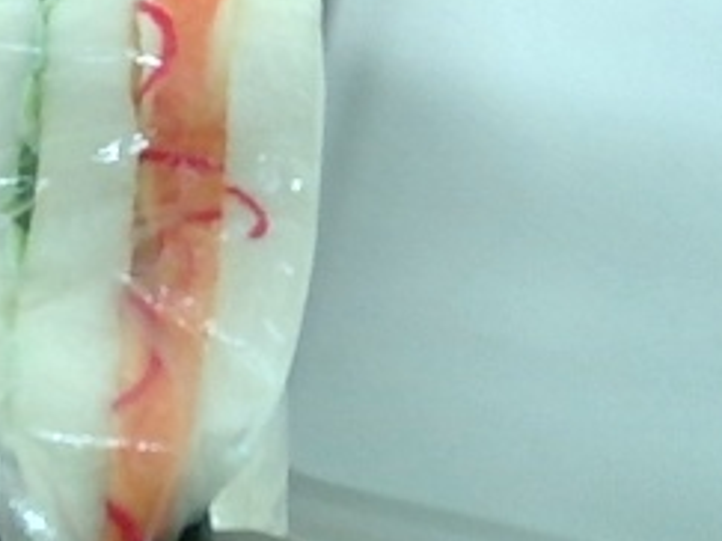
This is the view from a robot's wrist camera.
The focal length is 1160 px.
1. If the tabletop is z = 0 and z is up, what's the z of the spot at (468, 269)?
Its height is 0.0 cm.
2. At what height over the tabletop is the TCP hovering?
The drop is 17.5 cm.
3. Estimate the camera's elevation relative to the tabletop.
The camera is at 32.0 cm.
